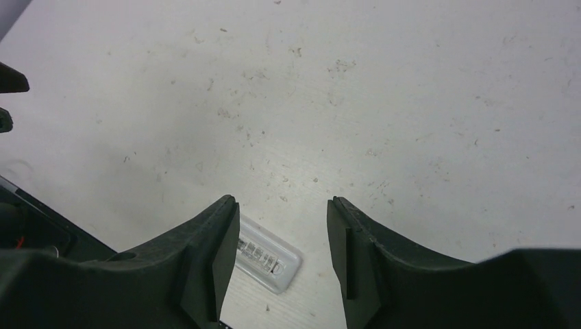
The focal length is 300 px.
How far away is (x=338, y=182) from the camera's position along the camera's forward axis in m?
0.357

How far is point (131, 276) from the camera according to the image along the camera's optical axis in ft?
0.166

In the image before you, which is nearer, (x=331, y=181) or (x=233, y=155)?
(x=331, y=181)

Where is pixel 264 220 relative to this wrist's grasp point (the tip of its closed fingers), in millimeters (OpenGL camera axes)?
(-26, -50, -210)

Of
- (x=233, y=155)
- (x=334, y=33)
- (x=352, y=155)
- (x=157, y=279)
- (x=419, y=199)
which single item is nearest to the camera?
(x=157, y=279)

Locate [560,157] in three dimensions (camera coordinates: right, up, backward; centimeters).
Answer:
(30.0, 0.7, -32.4)

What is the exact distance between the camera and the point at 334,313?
31.8 centimetres

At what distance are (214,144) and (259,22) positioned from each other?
0.200m

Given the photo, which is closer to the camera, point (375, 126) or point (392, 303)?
point (392, 303)

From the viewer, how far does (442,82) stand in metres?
0.370

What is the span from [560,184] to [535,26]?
205 mm

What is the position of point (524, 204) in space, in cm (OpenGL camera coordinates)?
(25.5, -4.4, -31.7)

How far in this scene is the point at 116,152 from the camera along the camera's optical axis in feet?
1.383

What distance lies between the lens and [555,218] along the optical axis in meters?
0.309

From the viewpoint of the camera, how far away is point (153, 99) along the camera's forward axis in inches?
17.20

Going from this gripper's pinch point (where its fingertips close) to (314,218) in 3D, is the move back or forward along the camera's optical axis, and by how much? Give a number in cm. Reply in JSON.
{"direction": "forward", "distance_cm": 20.1}

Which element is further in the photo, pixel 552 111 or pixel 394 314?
pixel 552 111

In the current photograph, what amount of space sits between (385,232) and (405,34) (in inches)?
15.09

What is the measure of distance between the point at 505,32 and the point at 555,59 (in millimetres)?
65

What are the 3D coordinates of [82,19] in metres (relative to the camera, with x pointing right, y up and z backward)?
(-0.357, 0.251, -0.510)

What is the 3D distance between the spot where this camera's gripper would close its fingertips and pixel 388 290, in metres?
0.086

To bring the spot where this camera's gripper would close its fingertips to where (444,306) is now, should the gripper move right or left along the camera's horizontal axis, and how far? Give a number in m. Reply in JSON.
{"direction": "right", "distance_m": 0.030}

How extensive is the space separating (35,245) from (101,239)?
95 millimetres

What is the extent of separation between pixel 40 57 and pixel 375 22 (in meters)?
0.551

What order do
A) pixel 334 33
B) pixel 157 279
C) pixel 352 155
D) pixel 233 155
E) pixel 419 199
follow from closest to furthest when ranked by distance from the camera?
pixel 157 279 < pixel 419 199 < pixel 352 155 < pixel 233 155 < pixel 334 33

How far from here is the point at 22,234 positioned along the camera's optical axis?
398mm

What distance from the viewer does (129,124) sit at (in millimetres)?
431
